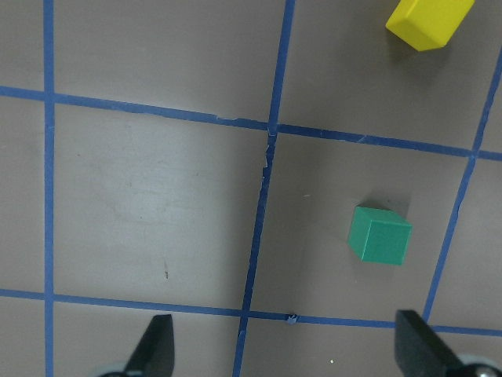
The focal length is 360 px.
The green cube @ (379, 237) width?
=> approx. 6.4 cm
